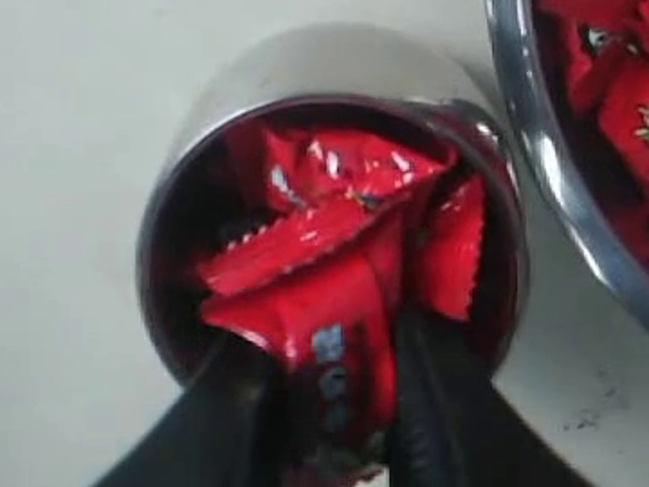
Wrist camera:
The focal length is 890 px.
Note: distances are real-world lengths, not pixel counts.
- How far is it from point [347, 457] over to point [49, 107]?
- approximately 5.9 inches
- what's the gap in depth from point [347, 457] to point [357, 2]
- approximately 4.0 inches
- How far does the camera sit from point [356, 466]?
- approximately 4.4 inches
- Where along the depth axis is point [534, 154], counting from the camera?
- approximately 7.3 inches
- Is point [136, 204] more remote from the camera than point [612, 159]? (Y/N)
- Y
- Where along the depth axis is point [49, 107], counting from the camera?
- approximately 9.0 inches
